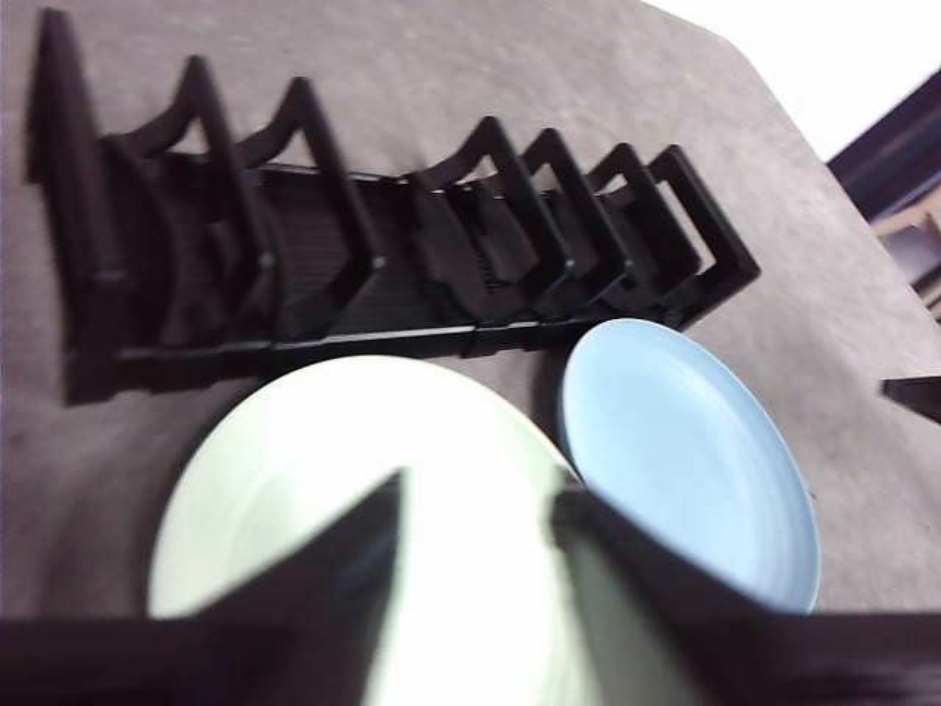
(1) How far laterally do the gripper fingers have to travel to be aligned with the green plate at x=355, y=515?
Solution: The lateral move that lines the hand up with the green plate at x=355, y=515 is 0.021 m left.
